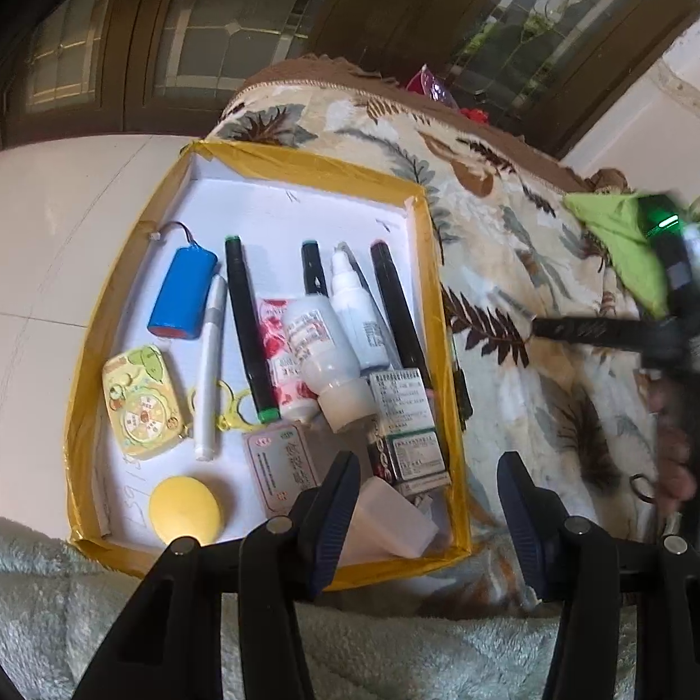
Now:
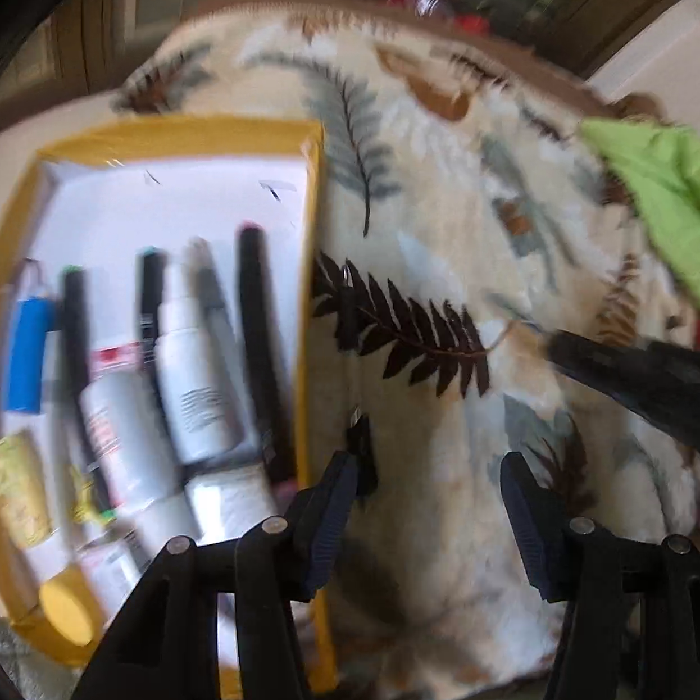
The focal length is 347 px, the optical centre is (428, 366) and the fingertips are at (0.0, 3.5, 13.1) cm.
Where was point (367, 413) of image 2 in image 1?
[461, 367]
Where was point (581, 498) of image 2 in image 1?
[599, 445]
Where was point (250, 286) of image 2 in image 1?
[390, 277]
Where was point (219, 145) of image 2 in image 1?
[349, 187]
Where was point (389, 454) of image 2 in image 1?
[476, 395]
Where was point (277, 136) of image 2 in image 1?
[394, 190]
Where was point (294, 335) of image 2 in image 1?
[417, 311]
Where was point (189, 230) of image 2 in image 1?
[336, 238]
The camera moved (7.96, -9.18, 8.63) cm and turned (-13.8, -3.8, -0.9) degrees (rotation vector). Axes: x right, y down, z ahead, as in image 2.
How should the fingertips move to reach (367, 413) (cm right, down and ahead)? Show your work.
In image 1: (461, 367)
Lens distortion: small
With the camera's turn undone = (461, 367) rotated by (13.8, 3.8, 0.9) degrees = (486, 282)
Shift in y = 282 - 413 = -131 px
Pixels from centre = 282 - 366 = -84 px
Depth = (focal length * move down - pixels from centre * move ahead) / shift = (347 * (-9.18) - (-84) * 8.63) / (-131) = (-3185.46 - (-724.92)) / (-131) = -2460.54 / (-131) = 18.8 cm
Right of the camera = (x - centre x) * depth / focal length = (367 - 428) * 18.8 / 347 = -3.3 cm
Down from the camera = (y - centre y) * depth / focal length = (413 - 366) * 18.8 / 347 = 2.5 cm
Offset = (right, down, depth) - fingertips = (-3.3, 2.5, 18.8) - (0.0, 3.5, 13.1) = (-3.3, -1.0, 5.7) cm
Would the fingertips close on that exact spot? no
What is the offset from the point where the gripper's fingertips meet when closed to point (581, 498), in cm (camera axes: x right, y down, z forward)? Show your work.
In image 1: (599, 445)
Lens distortion: large, but it mostly cancels out here
With the camera's turn undone = (599, 445) rotated by (13.8, 3.8, 0.9) degrees = (623, 364)
Shift in y = 364 - 498 = -134 px
Pixels from centre = 364 - 366 = -2 px
Depth = (focal length * move down - pixels from centre * move ahead) / shift = (347 * (-9.18) - (-2) * 8.63) / (-134) = (-3185.46 - (-17.26)) / (-134) = -3168.2 / (-134) = 23.6 cm
Right of the camera ≈ 11.8 cm
Down from the camera ≈ 10.3 cm
Offset = (right, down, depth) - fingertips = (11.8, 10.3, 23.6) - (0.0, 3.5, 13.1) = (11.8, 6.8, 10.5) cm
Would the fingertips close on that exact spot? no
